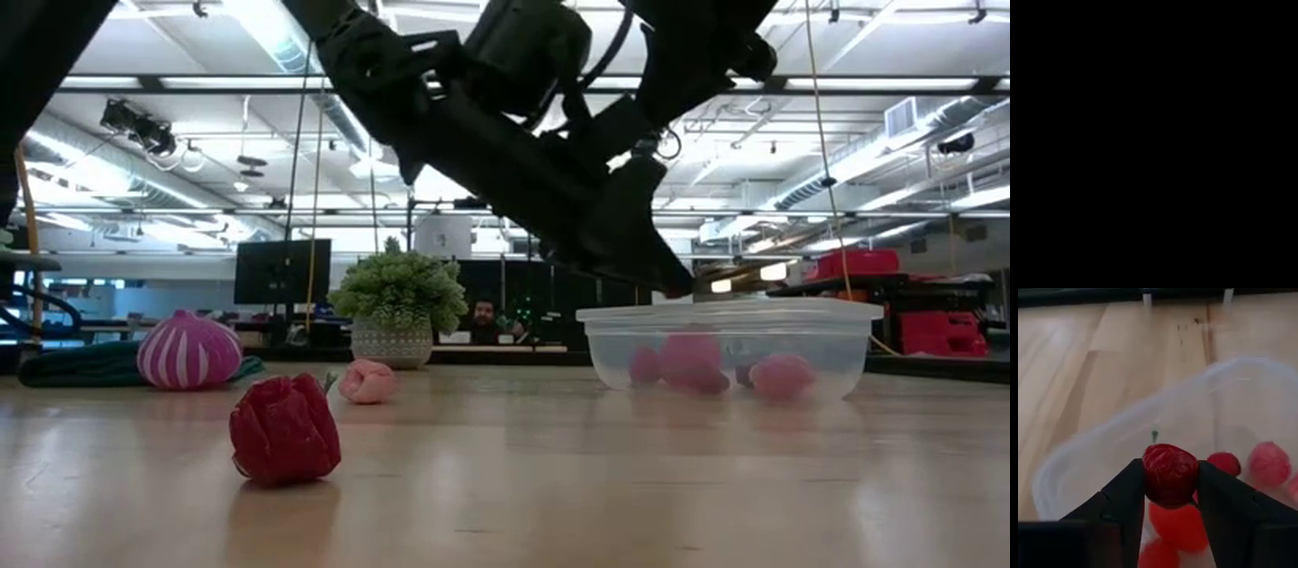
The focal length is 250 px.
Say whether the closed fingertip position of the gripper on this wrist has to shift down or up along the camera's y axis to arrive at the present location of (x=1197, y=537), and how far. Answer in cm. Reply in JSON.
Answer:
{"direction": "down", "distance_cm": 3.9}

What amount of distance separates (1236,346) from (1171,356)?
71 millimetres

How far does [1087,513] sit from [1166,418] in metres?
0.16

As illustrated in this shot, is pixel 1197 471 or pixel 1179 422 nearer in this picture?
pixel 1197 471

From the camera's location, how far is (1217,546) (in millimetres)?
82

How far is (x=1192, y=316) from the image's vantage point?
0.33 m

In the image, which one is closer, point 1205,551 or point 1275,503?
point 1275,503

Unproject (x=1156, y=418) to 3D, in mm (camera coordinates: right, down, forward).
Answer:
(-1, -8, 222)

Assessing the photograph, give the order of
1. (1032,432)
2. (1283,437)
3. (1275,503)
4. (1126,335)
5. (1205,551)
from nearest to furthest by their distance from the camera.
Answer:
1. (1275,503)
2. (1205,551)
3. (1283,437)
4. (1032,432)
5. (1126,335)

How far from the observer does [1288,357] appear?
260 mm

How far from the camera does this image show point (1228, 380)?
0.801 ft

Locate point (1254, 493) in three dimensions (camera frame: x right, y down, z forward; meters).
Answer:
(0.028, 0.019, 0.074)

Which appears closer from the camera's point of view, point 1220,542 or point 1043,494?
point 1220,542

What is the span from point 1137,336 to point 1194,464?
246 mm

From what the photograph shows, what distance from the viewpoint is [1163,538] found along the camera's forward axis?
136 millimetres

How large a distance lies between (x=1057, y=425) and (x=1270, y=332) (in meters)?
0.25

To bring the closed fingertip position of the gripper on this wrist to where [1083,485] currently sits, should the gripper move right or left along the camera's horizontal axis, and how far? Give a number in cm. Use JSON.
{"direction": "left", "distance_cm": 6.2}

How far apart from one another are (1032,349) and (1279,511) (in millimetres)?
333

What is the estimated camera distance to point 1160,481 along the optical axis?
9.4cm

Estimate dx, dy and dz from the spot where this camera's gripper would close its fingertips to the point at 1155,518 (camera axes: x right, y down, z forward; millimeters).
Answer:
(-7, 30, 28)

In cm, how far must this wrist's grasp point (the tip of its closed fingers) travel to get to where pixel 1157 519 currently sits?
4.0

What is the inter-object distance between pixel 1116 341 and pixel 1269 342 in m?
0.17

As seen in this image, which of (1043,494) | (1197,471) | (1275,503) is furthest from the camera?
(1043,494)

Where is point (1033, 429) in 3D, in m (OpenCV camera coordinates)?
(-0.114, 0.001, 0.226)

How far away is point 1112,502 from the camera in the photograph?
68mm

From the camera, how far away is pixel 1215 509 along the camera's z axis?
0.268ft

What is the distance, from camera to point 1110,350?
0.966ft
